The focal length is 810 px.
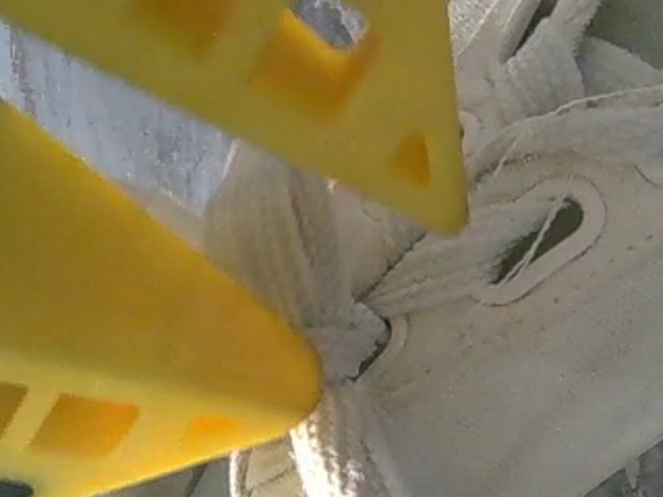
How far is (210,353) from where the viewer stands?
100 mm

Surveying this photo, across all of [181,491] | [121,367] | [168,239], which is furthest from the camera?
[181,491]

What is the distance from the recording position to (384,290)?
126mm

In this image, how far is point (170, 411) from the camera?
9.3 cm

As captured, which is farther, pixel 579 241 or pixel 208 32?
pixel 579 241

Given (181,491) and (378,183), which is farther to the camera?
(181,491)

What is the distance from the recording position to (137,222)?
4.34 inches

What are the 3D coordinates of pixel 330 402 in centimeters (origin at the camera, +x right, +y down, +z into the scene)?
(0.0, 2.1, 11.1)

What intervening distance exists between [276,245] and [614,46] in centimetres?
6.2

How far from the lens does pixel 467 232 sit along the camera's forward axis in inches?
4.86

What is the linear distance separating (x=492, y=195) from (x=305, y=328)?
1.38 inches

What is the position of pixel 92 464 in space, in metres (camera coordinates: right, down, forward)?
(-0.028, 0.026, 0.095)

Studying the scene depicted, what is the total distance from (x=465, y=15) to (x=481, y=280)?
5.4 centimetres

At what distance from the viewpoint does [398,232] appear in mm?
128

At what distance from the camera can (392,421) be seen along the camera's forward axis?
0.398 feet

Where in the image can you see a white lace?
(347, 471)

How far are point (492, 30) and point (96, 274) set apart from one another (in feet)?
0.266

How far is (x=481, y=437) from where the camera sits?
12.3 cm
